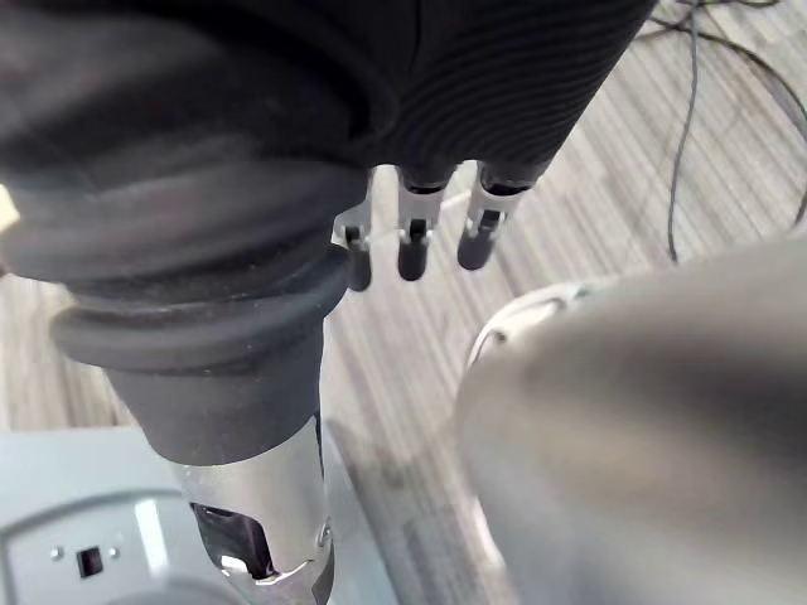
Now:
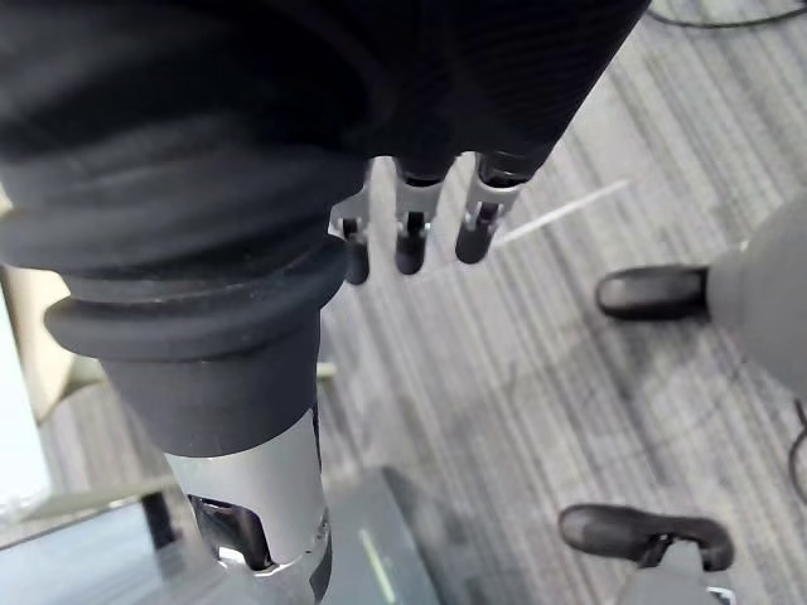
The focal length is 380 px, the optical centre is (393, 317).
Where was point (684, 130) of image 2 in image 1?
hidden
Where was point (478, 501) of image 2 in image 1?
[414, 443]
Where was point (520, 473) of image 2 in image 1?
[452, 412]
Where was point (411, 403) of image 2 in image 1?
[355, 357]
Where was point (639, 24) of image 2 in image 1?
hidden
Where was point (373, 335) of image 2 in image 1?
hidden
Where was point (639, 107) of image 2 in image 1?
hidden
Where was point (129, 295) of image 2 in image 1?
on the gripper
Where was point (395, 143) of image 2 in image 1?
on the gripper
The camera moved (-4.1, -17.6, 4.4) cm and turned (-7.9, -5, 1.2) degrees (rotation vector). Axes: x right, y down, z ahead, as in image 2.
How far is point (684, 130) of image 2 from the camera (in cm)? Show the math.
Same point in image 1: hidden, so can't triangulate
Depth by eye ≈ 53.9 cm
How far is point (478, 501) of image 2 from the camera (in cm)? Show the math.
Same point in image 1: (414, 443)
Lens distortion: small
Without the rotation = (414, 443) rotated by (7.9, 5, -1.2) degrees = (448, 387)
Shift in y = 387 − 501 = -114 px
Pixels from centre = 387 − 317 = 70 px
Depth = (focal length × move down − pixels from centre × move ahead) ÷ shift = (380 × (-17.6) − 70 × 4.4) ÷ (-114) = (-6688 − 308) ÷ (-114) = -6996 ÷ (-114) = 61.4 cm
